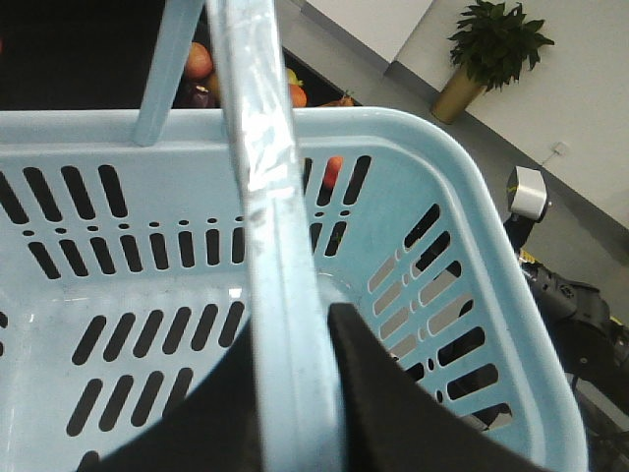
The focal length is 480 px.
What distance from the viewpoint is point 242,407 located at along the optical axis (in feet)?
0.24

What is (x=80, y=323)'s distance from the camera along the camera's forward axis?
311 mm

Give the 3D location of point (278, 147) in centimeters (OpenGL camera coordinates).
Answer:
(-0.5, 1.5, -10.6)

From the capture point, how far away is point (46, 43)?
2.826 feet

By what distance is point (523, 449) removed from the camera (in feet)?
0.60

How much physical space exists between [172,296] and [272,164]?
25.0 cm

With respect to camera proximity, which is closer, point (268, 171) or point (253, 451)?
point (253, 451)

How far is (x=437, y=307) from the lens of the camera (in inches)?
9.88

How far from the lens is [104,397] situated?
0.958 ft

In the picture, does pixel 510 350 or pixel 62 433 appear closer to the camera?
pixel 510 350

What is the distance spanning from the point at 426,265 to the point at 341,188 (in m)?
0.07

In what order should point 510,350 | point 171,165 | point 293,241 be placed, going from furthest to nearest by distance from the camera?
point 171,165, point 510,350, point 293,241

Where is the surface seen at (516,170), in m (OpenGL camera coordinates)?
(0.185, 0.040, -0.422)

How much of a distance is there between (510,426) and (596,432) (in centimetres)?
33.7

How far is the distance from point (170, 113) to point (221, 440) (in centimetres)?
18.9

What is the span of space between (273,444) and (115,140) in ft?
0.62

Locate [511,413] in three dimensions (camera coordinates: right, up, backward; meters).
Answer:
(0.087, -0.082, -0.203)

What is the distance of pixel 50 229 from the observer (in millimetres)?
273

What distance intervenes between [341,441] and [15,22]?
0.99 m

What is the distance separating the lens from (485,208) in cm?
22.2

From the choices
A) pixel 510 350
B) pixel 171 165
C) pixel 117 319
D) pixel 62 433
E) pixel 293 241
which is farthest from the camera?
pixel 117 319

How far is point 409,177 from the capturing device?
10.12 inches

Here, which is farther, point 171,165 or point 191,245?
point 191,245
